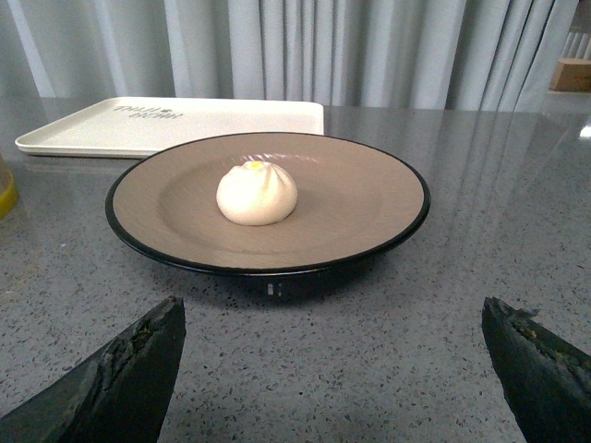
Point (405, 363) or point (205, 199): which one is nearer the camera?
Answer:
The closer one is point (405, 363).
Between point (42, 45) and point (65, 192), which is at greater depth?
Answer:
point (42, 45)
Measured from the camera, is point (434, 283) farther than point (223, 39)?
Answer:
No
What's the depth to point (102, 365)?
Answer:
That's 7.0 cm.
